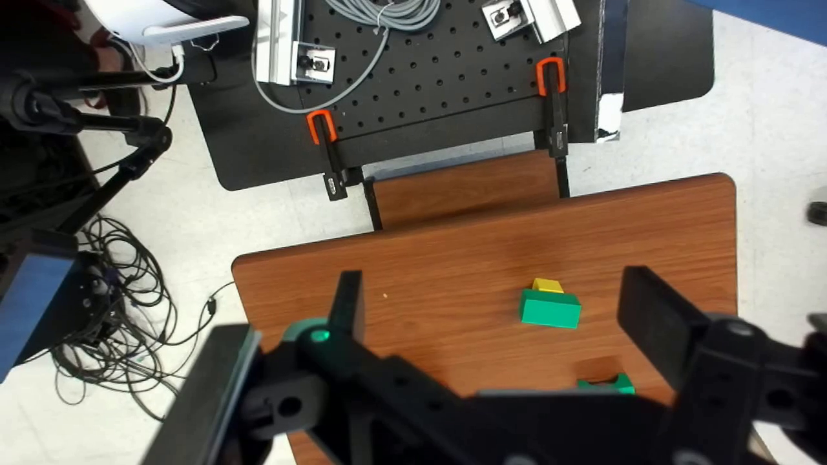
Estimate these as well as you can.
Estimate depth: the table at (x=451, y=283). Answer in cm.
58.6 cm
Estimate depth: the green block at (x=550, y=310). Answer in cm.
52.0 cm
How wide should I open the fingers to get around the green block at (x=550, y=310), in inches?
1.4 in
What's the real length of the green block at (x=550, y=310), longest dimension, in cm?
6.4 cm
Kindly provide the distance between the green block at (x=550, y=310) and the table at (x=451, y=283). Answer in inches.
4.9 in
